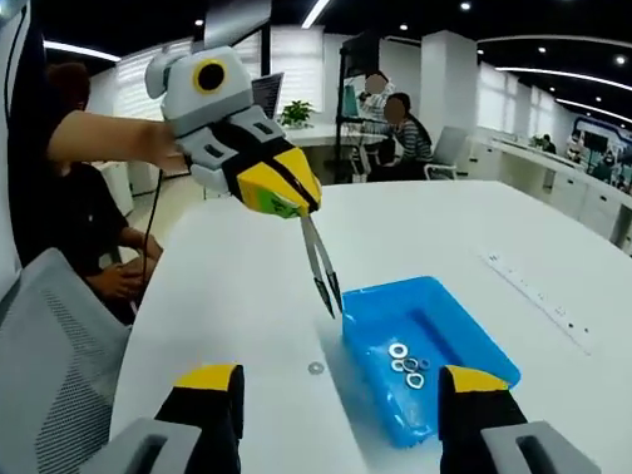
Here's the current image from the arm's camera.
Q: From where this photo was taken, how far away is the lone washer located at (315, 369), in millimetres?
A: 239 millimeters
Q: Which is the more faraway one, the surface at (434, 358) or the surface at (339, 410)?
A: the surface at (434, 358)
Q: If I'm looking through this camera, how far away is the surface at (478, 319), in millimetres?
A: 278 millimeters
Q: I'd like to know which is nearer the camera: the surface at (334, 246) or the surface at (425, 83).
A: the surface at (334, 246)
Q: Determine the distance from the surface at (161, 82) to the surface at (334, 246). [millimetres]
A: 366 millimeters
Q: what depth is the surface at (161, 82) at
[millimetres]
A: 160 millimeters
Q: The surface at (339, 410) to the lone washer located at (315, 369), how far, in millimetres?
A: 52 millimeters
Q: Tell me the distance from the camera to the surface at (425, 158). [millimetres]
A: 1934 millimeters
